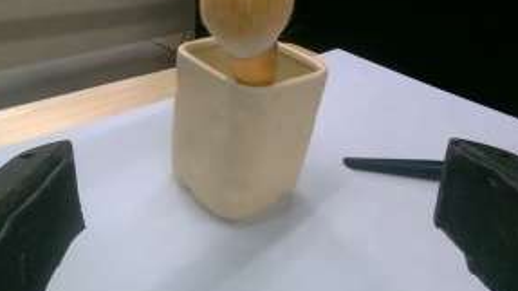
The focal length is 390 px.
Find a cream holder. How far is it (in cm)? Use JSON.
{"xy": [244, 125], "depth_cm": 23.1}
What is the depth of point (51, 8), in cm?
138.2
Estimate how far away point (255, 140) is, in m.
0.237
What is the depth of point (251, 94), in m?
0.220
